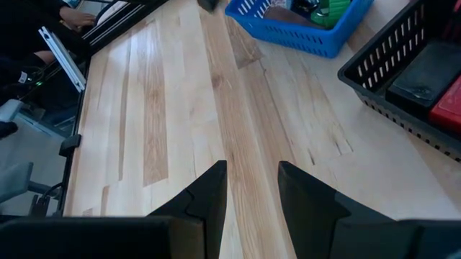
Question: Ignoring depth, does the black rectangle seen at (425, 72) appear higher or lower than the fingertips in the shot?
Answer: In the shot, the black rectangle seen at (425, 72) appears higher than the fingertips.

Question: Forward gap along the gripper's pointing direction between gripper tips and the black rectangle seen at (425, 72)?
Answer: The black rectangle seen at (425, 72): 10.9 centimetres.

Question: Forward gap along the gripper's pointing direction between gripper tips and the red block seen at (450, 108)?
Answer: The red block seen at (450, 108): 7.7 centimetres.

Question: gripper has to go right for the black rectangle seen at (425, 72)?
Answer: Yes

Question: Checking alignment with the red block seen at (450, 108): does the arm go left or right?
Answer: From what I can see, right.

